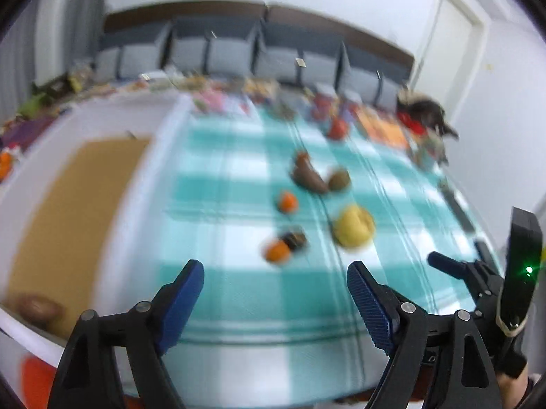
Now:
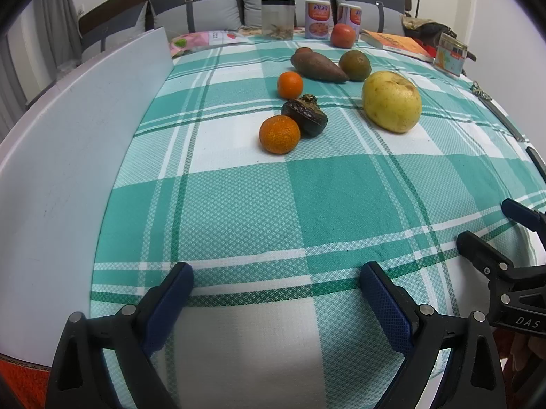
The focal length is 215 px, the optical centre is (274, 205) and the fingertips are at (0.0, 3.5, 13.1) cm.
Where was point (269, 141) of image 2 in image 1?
[270, 257]
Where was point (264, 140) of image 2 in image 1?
[266, 255]
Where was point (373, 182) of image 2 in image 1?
[326, 289]
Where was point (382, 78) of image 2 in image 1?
[351, 215]
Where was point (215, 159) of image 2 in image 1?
[232, 258]
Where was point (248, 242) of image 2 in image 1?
[253, 314]
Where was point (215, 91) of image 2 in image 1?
[229, 185]
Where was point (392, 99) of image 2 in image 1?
[352, 232]
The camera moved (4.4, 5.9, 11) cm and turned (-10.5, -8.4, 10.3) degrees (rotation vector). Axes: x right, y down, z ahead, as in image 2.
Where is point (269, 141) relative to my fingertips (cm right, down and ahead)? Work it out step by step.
In image 1: (270, 257)
Lens distortion: small
With the camera's turn undone = (270, 257) rotated by (10.5, 8.4, -10.3) degrees = (307, 214)
Parallax in y = 214 - 141 = 73 px
Pixels from centre = 214 - 205 = 9 px
Depth = (focal length * move down - pixels from centre * move ahead) / parallax = (215 * 5.9 - 9 * 11) / 73 = (1268.5 - 99) / 73 = 1169.5 / 73 = 16.0 cm
Right of the camera = (x - centre x) * depth / focal length = (269 - 274) * 16.0 / 215 = -0.4 cm
Down from the camera = (y - centre y) * depth / focal length = (141 - 205) * 16.0 / 215 = -4.8 cm
From the fingertips = (right, down, depth) - fingertips = (-0.4, -4.8, 16.0) - (0.0, 3.5, 13.1) = (-0.4, -8.3, 2.9) cm
If I closed now, would that point be between the fingertips? no
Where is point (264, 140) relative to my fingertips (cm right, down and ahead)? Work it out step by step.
In image 1: (266, 255)
Lens distortion: small
With the camera's turn undone = (266, 255) rotated by (10.5, 8.4, -10.3) degrees = (303, 213)
Parallax in y = 213 - 140 = 73 px
Pixels from centre = 213 - 205 = 8 px
Depth = (focal length * move down - pixels from centre * move ahead) / parallax = (215 * 5.9 - 8 * 11) / 73 = (1268.5 - 88) / 73 = 1180.5 / 73 = 16.2 cm
Right of the camera = (x - centre x) * depth / focal length = (264 - 274) * 16.2 / 215 = -0.8 cm
Down from the camera = (y - centre y) * depth / focal length = (140 - 205) * 16.2 / 215 = -4.9 cm
From the fingertips = (right, down, depth) - fingertips = (-0.8, -4.9, 16.2) - (0.0, 3.5, 13.1) = (-0.8, -8.4, 3.1) cm
If I closed now, would that point be between the fingertips? no
